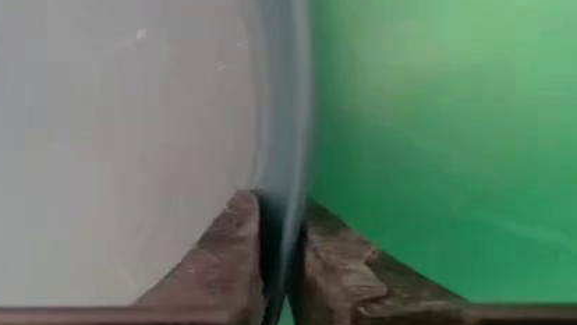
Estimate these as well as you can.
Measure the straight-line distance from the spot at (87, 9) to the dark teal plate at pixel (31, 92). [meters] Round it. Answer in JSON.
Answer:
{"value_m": 0.03}
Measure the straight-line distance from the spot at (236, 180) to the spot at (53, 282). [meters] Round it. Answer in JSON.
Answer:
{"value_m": 0.07}
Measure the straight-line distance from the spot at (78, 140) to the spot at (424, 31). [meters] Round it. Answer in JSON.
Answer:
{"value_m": 0.10}
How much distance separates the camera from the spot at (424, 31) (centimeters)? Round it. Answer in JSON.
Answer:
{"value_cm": 11}
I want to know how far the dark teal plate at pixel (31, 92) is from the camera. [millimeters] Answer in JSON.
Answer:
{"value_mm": 129}
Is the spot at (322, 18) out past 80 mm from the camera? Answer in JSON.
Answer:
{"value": true}
